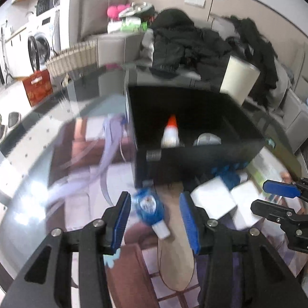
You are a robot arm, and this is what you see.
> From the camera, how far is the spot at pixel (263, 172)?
18.3 cm
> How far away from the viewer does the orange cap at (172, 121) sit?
22.5 cm
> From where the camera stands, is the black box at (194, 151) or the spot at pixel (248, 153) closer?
The black box at (194, 151)
